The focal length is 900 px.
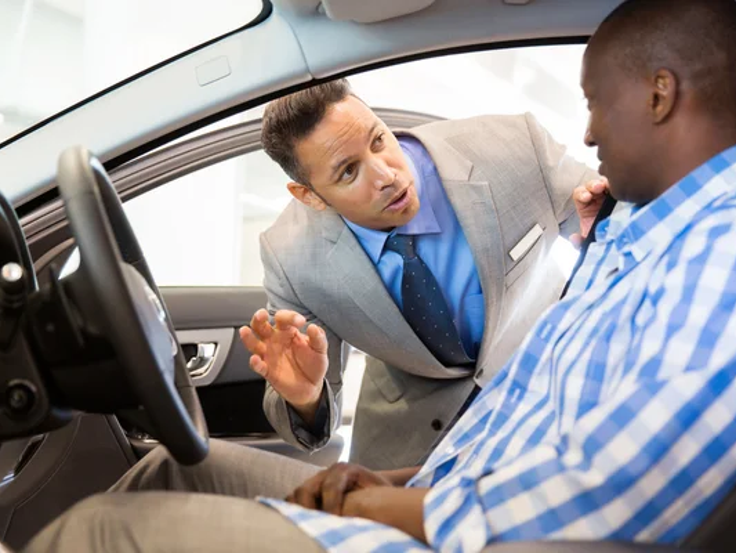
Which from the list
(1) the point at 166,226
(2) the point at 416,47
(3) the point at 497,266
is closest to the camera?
(2) the point at 416,47

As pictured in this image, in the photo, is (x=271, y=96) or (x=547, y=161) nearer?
(x=271, y=96)

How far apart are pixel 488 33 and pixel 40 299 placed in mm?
804

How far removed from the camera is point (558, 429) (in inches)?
41.1

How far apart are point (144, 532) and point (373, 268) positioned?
38.6 inches

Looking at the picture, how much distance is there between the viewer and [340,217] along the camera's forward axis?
1.90m

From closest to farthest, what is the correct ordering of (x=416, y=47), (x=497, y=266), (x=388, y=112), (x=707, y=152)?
(x=707, y=152), (x=416, y=47), (x=497, y=266), (x=388, y=112)

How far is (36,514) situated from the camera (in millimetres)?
1815

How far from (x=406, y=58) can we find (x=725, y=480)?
0.87m

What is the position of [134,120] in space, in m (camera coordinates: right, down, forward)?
(-0.37, -0.25, 1.45)

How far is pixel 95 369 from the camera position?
3.62 feet

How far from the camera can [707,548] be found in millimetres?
821

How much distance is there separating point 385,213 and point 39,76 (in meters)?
4.67

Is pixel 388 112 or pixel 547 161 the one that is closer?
pixel 547 161

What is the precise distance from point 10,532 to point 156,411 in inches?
38.0

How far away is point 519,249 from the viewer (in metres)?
1.85

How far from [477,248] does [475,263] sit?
1.2 inches

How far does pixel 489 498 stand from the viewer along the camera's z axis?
947mm

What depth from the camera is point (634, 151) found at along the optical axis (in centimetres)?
110

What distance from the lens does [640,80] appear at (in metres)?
1.09

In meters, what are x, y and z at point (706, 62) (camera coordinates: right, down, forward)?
(0.40, -0.25, 1.06)

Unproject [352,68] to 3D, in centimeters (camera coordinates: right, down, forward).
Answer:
(-2, -34, 147)

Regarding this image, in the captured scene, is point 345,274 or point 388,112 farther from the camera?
point 388,112
